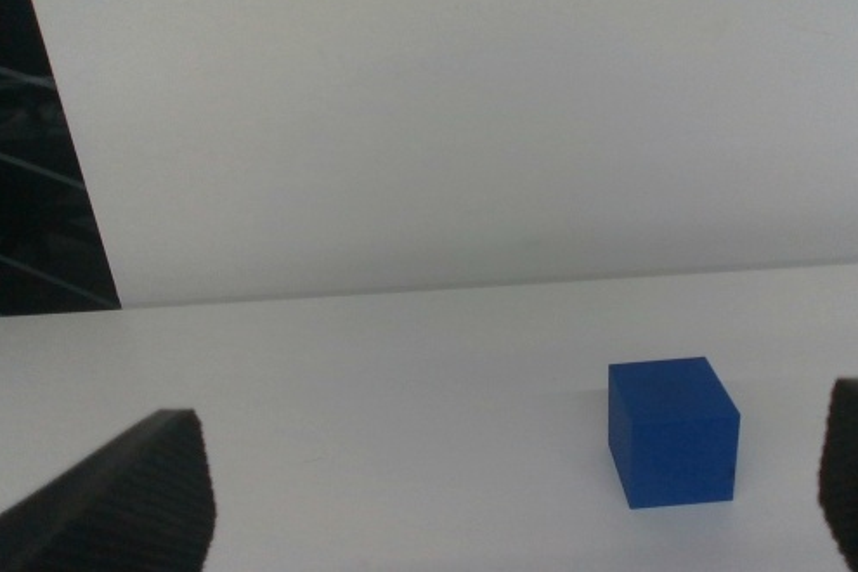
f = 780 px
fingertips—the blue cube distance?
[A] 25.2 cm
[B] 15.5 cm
A
